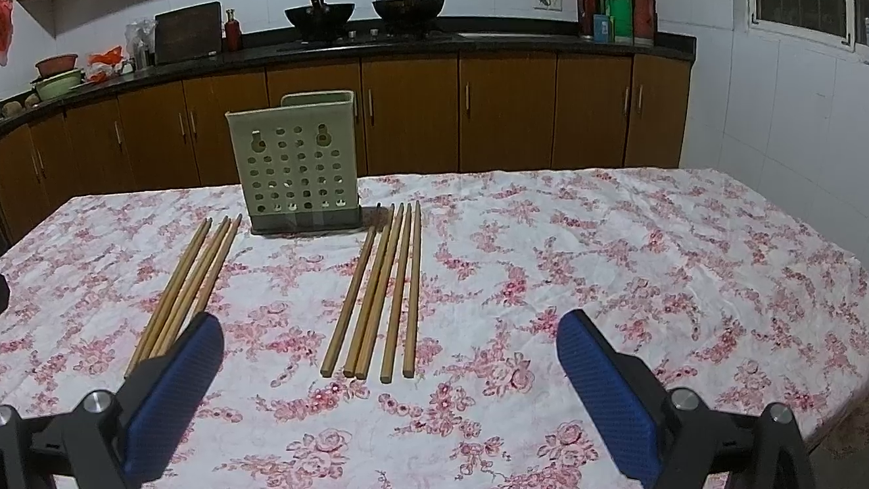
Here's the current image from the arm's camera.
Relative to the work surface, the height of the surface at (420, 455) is 0 inches.
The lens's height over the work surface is 9 inches.
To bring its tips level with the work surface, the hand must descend 5 inches.
